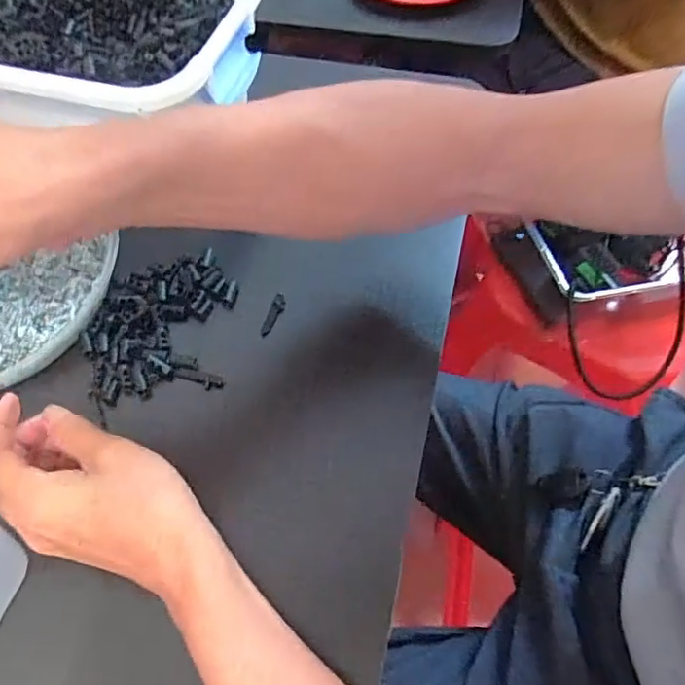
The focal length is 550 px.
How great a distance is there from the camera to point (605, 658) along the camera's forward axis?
1.443 ft

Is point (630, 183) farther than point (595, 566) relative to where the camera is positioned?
No

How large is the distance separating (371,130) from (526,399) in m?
0.401

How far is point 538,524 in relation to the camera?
521 mm

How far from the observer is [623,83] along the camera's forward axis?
1.000 feet

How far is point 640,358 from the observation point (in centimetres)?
75.0

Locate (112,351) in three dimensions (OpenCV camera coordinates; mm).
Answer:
(-172, 6, 388)

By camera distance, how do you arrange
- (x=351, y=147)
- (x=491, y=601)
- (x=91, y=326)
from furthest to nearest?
(x=491, y=601), (x=91, y=326), (x=351, y=147)

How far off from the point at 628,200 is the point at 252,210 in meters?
0.203

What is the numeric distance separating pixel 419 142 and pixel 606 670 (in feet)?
1.311

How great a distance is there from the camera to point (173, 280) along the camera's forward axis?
41.7 centimetres

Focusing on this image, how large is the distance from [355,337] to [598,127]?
0.949 ft

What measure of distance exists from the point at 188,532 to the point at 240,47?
1.242ft

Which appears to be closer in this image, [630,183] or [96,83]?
[630,183]

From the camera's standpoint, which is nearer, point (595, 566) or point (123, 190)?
point (123, 190)

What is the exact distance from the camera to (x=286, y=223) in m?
0.292

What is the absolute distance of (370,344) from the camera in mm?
547

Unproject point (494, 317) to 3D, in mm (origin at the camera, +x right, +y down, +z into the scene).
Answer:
(210, -39, 817)

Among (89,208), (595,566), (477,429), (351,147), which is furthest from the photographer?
(477,429)

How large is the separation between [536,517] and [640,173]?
32.7 cm

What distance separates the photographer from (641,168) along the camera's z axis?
30.5cm

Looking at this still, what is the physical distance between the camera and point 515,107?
0.314m

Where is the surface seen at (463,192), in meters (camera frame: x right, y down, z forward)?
(0.066, -0.086, 0.320)
